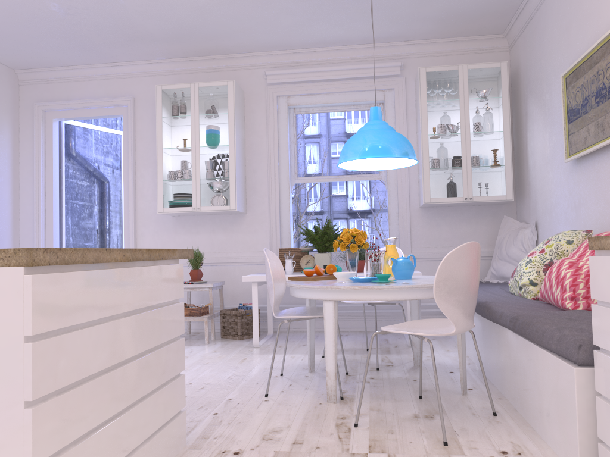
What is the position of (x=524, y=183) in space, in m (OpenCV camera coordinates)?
(2.06, -0.42, 4.95)

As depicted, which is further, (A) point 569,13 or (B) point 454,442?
(A) point 569,13

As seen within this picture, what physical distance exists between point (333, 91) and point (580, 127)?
8.79 ft

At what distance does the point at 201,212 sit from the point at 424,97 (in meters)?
2.46

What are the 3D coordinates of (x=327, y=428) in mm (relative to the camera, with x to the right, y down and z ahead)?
(105, 921, 2427)

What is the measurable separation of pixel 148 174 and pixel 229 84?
53.5 inches

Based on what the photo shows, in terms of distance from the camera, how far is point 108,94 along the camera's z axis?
5.84 m

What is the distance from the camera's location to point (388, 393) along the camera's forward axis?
299 cm

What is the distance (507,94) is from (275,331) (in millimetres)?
3218

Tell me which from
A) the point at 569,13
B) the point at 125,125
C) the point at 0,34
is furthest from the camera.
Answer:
the point at 125,125

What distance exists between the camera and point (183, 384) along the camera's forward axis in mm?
2258

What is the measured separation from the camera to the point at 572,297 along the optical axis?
101 inches

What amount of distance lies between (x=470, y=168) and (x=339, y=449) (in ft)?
11.2

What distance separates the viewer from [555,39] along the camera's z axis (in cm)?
402

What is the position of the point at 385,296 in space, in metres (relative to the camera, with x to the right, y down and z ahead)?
(0.42, 0.35, 2.74)

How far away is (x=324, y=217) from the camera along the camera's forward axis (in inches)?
348

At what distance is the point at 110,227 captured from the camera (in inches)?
262

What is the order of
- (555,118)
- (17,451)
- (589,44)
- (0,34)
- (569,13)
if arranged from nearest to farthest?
1. (17,451)
2. (589,44)
3. (569,13)
4. (555,118)
5. (0,34)

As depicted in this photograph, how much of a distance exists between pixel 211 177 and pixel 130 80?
5.28 feet

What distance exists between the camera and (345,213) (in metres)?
8.80

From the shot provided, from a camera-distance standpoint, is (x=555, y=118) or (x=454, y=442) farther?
(x=555, y=118)

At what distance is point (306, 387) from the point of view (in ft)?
10.4
